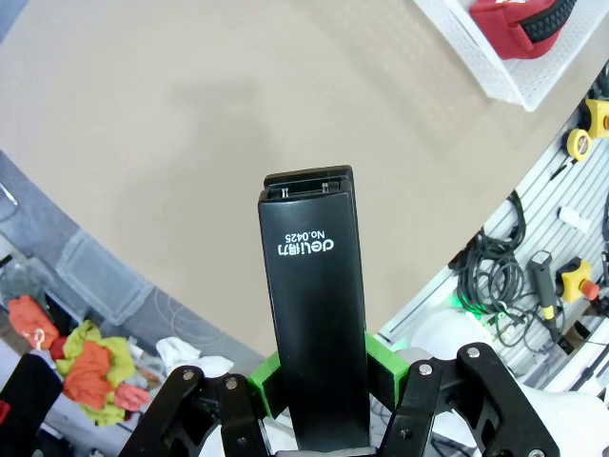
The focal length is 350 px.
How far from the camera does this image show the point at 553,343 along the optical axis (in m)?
0.66

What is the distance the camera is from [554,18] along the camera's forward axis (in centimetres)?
22.5

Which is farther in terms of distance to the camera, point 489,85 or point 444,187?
point 444,187

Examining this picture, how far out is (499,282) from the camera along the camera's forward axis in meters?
0.59

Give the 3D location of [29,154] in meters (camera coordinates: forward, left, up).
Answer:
(0.289, 0.307, 0.089)

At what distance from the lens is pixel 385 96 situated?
333 millimetres

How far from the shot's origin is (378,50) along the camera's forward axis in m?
0.31

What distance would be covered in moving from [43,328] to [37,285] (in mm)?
197

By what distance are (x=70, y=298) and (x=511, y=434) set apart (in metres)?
1.62

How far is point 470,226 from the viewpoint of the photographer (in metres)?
0.40

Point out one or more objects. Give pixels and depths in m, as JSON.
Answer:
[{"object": "black stapler", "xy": [313, 313], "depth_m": 0.104}]

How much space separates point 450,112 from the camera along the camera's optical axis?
349 mm

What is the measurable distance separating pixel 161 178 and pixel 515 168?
0.42 meters

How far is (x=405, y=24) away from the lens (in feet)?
1.01

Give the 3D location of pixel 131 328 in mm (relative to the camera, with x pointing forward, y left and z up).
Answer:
(1393, 786, -427)

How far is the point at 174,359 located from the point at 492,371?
1561 millimetres

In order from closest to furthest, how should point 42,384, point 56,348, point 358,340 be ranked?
point 358,340
point 42,384
point 56,348

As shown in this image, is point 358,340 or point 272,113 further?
point 272,113
